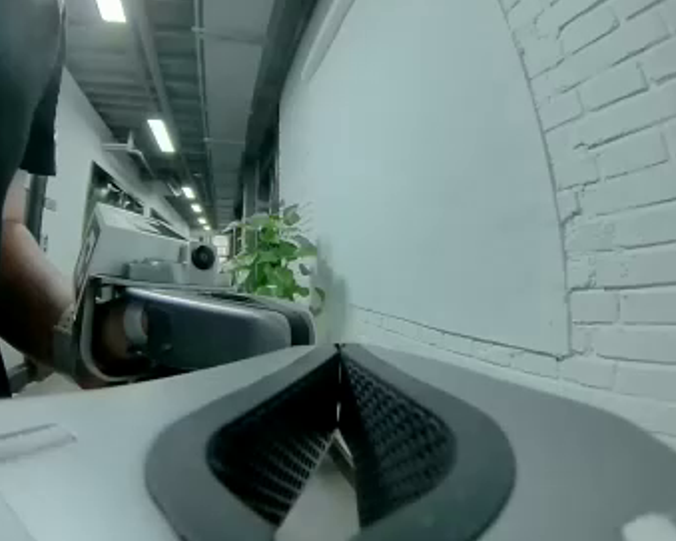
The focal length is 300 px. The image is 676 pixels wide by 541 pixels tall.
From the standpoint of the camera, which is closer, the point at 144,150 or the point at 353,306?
the point at 353,306

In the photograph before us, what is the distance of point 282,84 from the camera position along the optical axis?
2.355m

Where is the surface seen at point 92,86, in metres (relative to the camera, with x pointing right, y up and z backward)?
(-2.394, 1.606, -2.073)

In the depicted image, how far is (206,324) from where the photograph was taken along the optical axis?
0.422 feet

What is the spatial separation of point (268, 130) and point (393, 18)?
8.154ft

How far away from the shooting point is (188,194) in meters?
4.260

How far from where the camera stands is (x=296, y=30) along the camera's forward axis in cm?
176.4

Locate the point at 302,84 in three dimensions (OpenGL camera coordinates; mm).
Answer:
(-272, 1314, -1883)

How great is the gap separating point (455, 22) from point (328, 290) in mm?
1357

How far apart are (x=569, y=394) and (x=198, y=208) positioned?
4.860 m

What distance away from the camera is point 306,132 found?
185.7 centimetres

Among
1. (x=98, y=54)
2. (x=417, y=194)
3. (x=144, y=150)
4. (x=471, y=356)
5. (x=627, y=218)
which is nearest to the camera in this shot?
(x=627, y=218)

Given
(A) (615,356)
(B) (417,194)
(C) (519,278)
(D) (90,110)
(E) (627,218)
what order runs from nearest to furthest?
(E) (627,218), (A) (615,356), (C) (519,278), (B) (417,194), (D) (90,110)

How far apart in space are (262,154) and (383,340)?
3.026 m

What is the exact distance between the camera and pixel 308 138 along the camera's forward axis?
71.53 inches

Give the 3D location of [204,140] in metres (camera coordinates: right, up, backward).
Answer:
(-1.523, 1.396, -3.010)

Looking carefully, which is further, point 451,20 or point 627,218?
point 451,20

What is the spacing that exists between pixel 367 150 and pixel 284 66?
166.9 centimetres

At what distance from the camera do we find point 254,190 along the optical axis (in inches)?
144.15

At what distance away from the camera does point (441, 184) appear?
78.3 centimetres

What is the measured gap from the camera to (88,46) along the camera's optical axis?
161.6 cm

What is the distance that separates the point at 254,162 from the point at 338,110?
2563 millimetres

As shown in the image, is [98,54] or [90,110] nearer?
[98,54]
